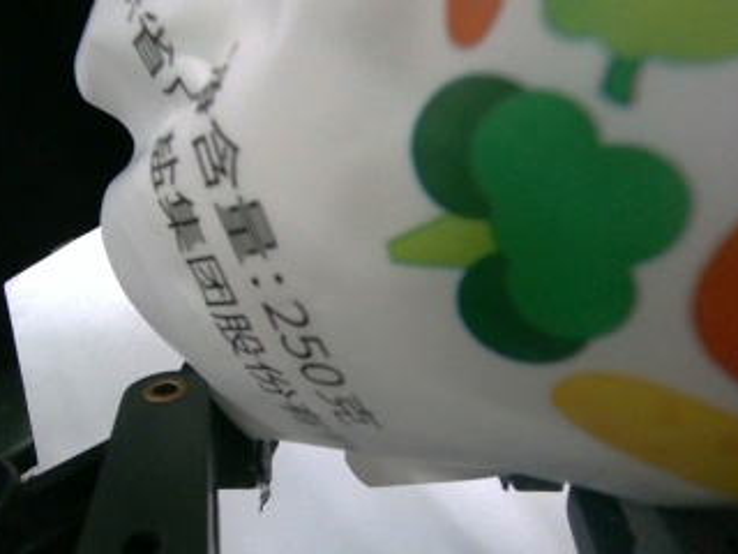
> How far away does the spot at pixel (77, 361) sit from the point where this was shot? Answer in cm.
Estimated at 24.9 cm.
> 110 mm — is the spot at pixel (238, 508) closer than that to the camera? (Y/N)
N.
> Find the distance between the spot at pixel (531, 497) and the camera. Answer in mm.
It's about 150 mm away.
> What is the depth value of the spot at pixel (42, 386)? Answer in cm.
Approximately 24.1 cm.
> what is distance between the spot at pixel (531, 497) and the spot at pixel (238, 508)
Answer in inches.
They're about 3.7 in apart.
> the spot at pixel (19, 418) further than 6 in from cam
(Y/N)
Y.
